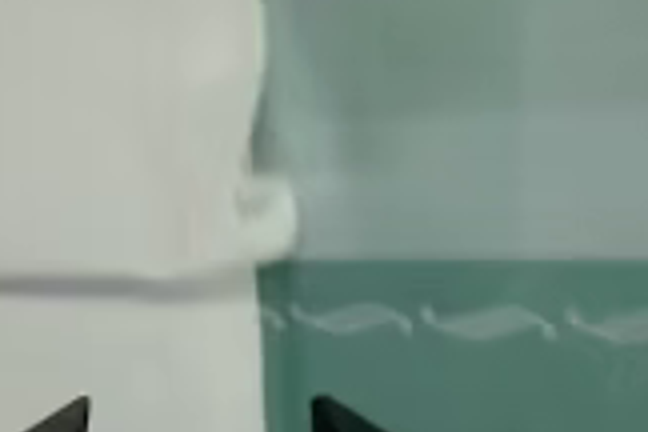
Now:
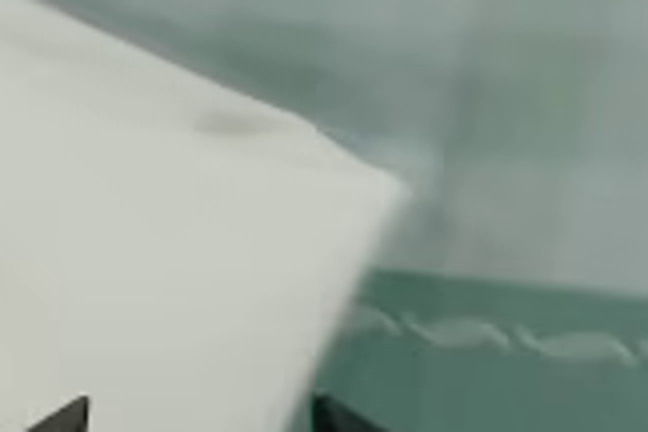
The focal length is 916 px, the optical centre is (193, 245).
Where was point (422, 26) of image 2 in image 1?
out of view
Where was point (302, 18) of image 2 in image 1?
out of view
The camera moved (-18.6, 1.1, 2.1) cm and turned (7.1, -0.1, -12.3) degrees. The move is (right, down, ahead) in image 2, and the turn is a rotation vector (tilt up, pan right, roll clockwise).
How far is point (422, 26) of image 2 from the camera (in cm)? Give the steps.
In image 1: out of view, so can't triangulate
Depth ≈ 27.7 cm
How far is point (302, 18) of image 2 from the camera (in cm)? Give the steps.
In image 1: out of view, so can't triangulate
Depth ≈ 29.1 cm
